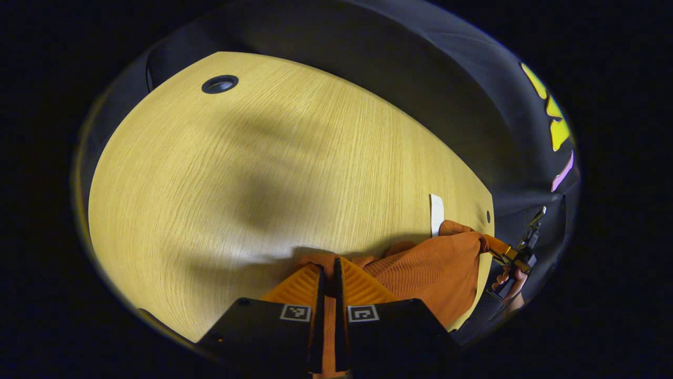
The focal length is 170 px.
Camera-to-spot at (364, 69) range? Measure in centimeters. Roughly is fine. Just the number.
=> 19
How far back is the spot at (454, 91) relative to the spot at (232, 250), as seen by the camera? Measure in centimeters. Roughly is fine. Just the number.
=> 5
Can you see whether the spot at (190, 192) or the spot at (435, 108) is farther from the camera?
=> spot at (435, 108)
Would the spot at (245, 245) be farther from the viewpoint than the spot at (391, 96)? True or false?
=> false
